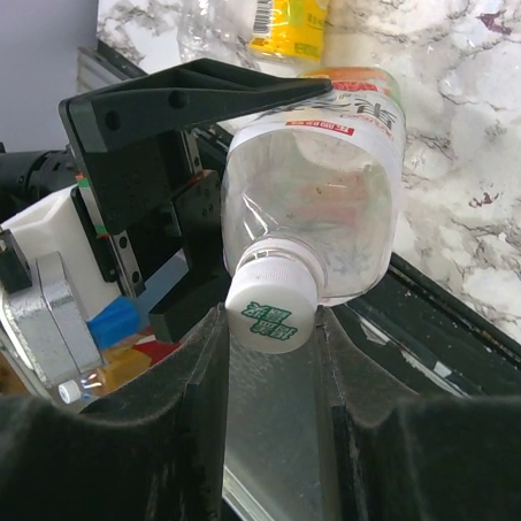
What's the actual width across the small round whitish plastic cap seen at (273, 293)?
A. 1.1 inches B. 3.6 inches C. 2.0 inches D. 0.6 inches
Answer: A
